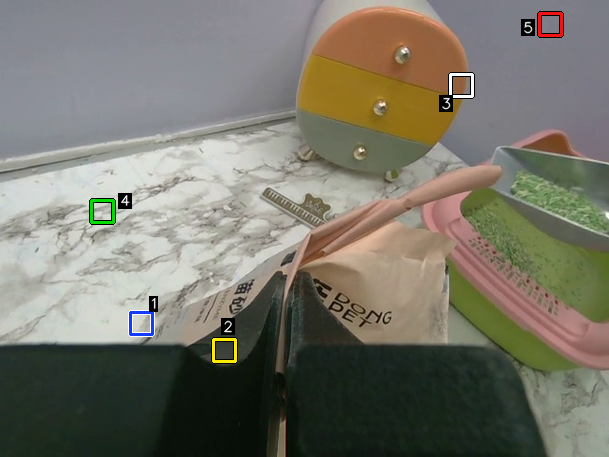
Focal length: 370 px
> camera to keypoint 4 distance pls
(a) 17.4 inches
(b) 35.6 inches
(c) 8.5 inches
a
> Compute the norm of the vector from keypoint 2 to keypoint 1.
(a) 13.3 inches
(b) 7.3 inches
a
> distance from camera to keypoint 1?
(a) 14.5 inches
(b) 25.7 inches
a
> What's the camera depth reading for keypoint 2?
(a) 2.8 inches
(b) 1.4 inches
a
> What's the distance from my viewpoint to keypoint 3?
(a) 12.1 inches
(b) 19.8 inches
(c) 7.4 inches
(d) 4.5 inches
b
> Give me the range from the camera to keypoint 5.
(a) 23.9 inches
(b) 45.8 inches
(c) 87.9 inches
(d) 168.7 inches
a
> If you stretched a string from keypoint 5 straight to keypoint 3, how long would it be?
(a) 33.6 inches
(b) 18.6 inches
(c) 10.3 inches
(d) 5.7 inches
c
